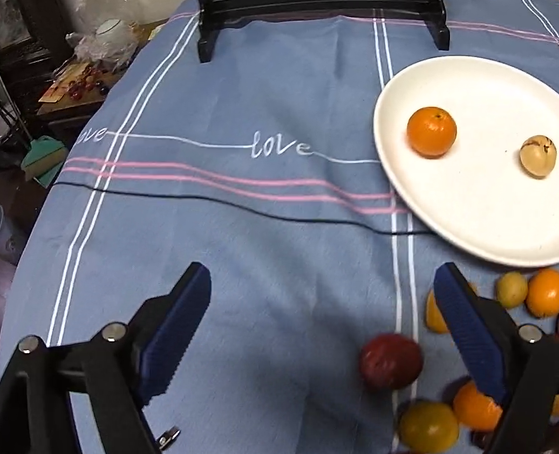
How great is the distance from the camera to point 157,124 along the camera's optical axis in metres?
0.35

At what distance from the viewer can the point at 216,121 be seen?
0.35 meters

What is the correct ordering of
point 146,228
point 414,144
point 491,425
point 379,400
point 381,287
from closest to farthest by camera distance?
point 491,425, point 379,400, point 381,287, point 414,144, point 146,228

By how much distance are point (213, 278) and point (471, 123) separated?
29.1 cm

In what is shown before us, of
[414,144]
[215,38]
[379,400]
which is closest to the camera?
[379,400]

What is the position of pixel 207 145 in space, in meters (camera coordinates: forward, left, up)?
(0.330, 0.076, 0.082)

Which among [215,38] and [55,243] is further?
[215,38]

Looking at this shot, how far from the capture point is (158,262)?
276 mm

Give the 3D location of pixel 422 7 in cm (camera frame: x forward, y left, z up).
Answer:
(37.4, -20.4, 31.9)

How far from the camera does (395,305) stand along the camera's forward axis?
23.1cm

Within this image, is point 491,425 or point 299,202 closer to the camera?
point 491,425

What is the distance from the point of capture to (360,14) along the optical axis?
42.1 cm

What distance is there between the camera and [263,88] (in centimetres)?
36.1

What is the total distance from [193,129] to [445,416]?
34.8cm

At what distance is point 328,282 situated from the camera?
0.25 m

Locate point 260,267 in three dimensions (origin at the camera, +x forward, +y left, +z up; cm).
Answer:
(26.1, 1.5, -3.2)

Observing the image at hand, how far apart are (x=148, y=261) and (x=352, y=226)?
7.01 inches

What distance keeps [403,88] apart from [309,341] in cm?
25.4

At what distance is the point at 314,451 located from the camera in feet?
0.63

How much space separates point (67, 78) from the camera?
3.146 ft

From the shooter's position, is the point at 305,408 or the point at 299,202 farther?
the point at 299,202

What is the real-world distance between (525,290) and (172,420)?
284 mm

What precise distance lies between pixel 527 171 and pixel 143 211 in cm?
37.5
